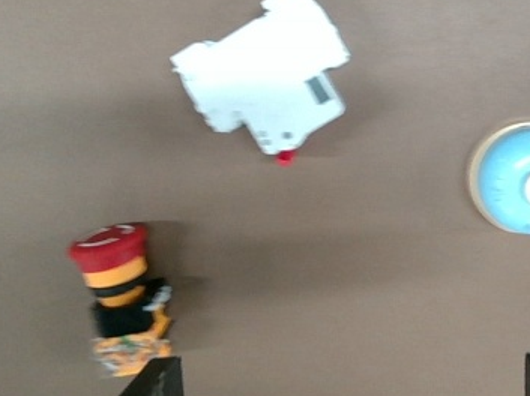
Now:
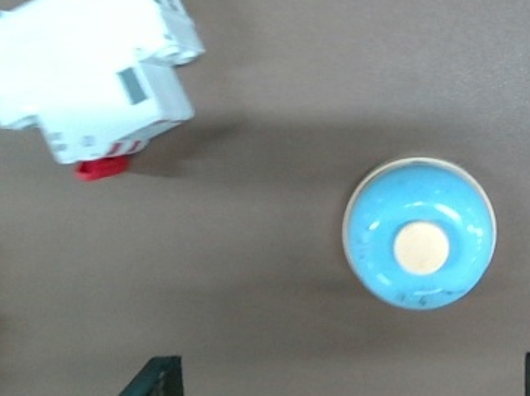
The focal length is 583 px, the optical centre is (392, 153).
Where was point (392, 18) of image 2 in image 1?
[493, 16]
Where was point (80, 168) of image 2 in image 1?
[280, 157]
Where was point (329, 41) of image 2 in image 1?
[446, 38]
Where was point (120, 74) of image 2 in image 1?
[307, 82]
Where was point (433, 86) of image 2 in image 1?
[527, 65]
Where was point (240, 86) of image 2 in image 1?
[380, 79]
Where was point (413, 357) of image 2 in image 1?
[526, 271]
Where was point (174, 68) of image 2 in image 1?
[327, 70]
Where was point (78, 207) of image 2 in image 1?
[260, 187]
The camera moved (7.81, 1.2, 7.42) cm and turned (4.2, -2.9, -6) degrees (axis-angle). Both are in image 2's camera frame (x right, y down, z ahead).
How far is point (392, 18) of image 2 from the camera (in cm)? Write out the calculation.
Same point in image 1: (493, 16)
Lens distortion: small
Without the rotation = (493, 16) rotated by (-4.2, 2.9, 6) degrees = (534, 72)
Parallax in x = 534 - 392 = 142 px
Pixels from centre = 534 - 392 = 142 px
Depth = (focal length * move right - pixels from centre * move ahead) / parallax = (583 * 7.81 - 142 * 7.42) / 142 = (4553.23 - 1053.64) / 142 = 3499.59 / 142 = 24.6 cm
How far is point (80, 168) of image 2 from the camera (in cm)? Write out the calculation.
Same point in image 1: (280, 157)
Lens distortion: small
Without the rotation = (280, 157) rotated by (-4.2, 2.9, 6) degrees = (308, 189)
Parallax in x = 308 - 80 = 228 px
Pixels from centre = 308 - 392 = -84 px
Depth = (focal length * move right - pixels from centre * move ahead) / parallax = (583 * 7.81 - (-84) * 7.42) / 228 = (4553.23 - (-623.28)) / 228 = 5176.51 / 228 = 22.7 cm
